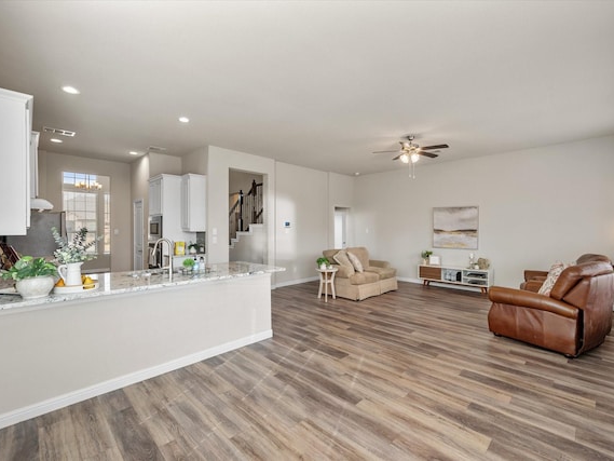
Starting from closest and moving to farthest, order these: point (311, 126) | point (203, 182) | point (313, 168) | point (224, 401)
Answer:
point (224, 401), point (311, 126), point (203, 182), point (313, 168)

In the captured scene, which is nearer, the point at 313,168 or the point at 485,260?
the point at 485,260

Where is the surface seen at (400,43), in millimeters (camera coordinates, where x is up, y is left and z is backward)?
(1567, -788, -2563)

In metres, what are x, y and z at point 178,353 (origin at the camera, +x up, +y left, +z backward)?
(-1.27, 1.33, -3.14)

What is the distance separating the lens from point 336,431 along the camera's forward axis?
7.05 feet

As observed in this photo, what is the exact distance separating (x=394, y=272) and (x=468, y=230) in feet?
6.32

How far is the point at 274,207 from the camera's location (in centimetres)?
702

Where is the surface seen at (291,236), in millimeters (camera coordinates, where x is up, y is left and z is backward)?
(-161, 375, -7514)

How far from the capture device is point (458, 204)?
7028 mm

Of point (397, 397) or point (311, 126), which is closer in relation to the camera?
point (397, 397)

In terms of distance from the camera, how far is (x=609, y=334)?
13.4 feet

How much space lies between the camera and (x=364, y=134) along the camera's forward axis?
16.5 ft

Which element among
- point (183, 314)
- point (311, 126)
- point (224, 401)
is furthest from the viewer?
point (311, 126)

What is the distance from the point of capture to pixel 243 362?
3.23 metres

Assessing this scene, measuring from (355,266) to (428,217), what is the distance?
252 centimetres

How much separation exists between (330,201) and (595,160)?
5.41 metres

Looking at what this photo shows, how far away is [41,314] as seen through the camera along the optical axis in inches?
93.8

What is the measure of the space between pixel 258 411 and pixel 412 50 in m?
3.27

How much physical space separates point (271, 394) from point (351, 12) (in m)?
3.07

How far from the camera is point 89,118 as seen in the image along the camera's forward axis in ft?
13.9

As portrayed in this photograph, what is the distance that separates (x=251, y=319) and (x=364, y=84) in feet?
9.88

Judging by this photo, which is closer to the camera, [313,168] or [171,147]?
[171,147]

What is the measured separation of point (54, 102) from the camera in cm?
372
